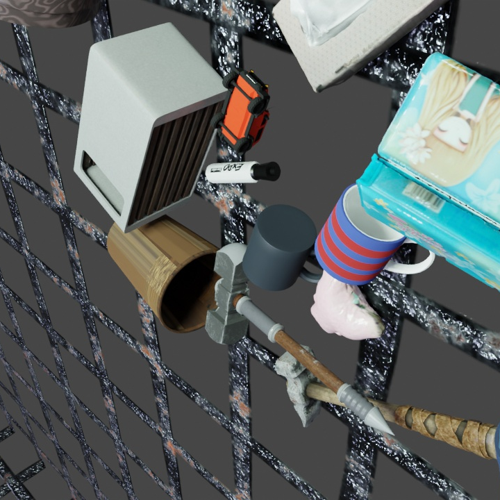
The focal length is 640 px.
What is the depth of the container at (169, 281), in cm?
91.5
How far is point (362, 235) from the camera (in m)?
0.602
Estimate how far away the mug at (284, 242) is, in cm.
75.0
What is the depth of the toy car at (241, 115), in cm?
69.9
